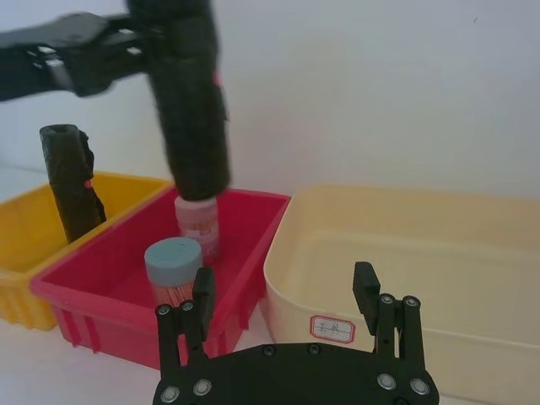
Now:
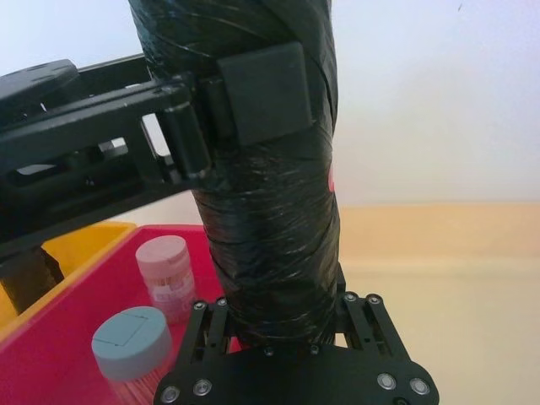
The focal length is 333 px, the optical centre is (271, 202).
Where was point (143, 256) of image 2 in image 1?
[180, 203]
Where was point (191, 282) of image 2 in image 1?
[217, 232]
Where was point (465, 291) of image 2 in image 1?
[448, 269]
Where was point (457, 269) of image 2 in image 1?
[445, 252]
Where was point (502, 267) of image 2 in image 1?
[485, 254]
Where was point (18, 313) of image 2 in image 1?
[69, 242]
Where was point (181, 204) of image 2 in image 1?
hidden
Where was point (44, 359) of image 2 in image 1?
[98, 272]
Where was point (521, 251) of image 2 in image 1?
[504, 243]
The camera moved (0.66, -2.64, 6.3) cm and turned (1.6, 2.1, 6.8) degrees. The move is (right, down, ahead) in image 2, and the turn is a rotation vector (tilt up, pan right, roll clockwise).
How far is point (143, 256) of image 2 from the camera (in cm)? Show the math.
Match in image 1: (180, 203)
Lens distortion: small
With the camera's turn undone = (180, 203) rotated by (-1.6, -2.1, -6.8) degrees = (168, 224)
Disparity in y = 224 - 256 = -32 px
Pixels from centre = 224 - 202 = 22 px
Depth = (focal length × move down - pixels from centre × move ahead) / disparity = (333 × (-2.64) - 22 × 6.3) / (-32) = (-879.12 - 138.6) / (-32) = -1017.72 / (-32) = 31.8 cm
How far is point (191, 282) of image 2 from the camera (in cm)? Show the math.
Match in image 1: (217, 232)
Lens distortion: small
With the camera's turn undone = (217, 232) rotated by (-1.6, -2.1, -6.8) degrees = (209, 249)
Disparity in y = 249 - 282 = -33 px
Pixels from centre = 249 - 202 = 47 px
Depth = (focal length × move down - pixels from centre × move ahead) / disparity = (333 × (-2.64) - 47 × 6.3) / (-33) = (-879.12 - 296.1) / (-33) = -1175.22 / (-33) = 35.6 cm
